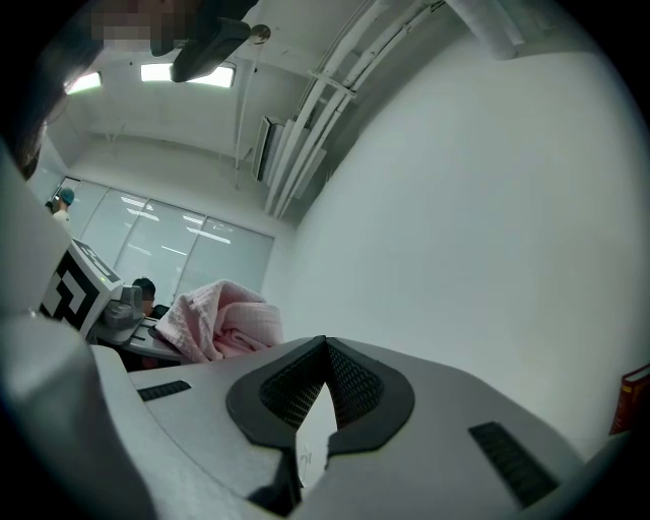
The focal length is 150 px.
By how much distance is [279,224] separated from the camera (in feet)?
7.30

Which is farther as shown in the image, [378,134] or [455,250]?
[378,134]

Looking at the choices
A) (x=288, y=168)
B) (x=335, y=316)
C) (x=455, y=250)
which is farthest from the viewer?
(x=288, y=168)

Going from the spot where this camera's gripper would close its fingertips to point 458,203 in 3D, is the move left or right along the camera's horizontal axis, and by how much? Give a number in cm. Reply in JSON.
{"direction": "right", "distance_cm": 36.8}

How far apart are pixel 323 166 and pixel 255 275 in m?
1.68

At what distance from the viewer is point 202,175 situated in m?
1.86

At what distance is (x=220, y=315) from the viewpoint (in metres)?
0.13

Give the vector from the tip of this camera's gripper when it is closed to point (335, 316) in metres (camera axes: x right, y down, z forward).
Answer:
(0.043, 0.208, 0.617)

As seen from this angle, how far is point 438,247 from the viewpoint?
1.216 feet

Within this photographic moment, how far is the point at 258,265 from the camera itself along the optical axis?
76.23 inches

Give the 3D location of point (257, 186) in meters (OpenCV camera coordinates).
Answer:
(-1.154, -1.247, 2.223)

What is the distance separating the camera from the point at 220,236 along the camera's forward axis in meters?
1.82

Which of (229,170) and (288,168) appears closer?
(288,168)

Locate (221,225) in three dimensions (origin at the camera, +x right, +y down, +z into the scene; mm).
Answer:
(-1477, -512, 1855)

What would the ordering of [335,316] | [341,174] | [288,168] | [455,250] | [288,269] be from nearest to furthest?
[455,250]
[335,316]
[341,174]
[288,168]
[288,269]

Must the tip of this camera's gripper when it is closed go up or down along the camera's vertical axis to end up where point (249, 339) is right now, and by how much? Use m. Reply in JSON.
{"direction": "down", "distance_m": 0.024}

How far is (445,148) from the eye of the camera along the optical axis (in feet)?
1.28

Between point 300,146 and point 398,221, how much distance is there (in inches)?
57.56

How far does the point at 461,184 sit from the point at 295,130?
1.52 m

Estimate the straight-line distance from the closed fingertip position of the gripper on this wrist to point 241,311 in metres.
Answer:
0.08

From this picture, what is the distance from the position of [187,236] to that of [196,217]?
30.0 centimetres

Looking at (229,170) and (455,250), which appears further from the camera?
(229,170)

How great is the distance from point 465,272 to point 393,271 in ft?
0.76

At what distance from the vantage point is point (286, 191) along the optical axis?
1.85 metres

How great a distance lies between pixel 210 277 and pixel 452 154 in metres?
2.34

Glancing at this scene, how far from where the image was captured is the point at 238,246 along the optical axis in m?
1.89

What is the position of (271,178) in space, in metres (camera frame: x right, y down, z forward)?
(-0.736, -1.101, 1.783)
